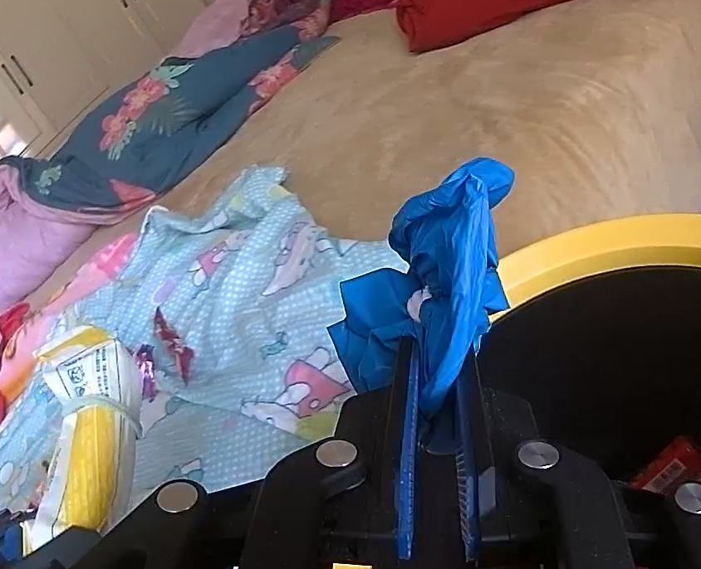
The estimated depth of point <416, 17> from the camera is 67.9cm.
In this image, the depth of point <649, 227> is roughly 22.6cm.
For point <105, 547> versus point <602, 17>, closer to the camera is point <105, 547>.
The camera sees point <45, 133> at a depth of 242.2cm.
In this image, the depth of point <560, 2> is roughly 55.4cm.
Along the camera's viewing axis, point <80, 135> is 112.4cm out.
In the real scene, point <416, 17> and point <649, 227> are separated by 58.8cm, point to point.
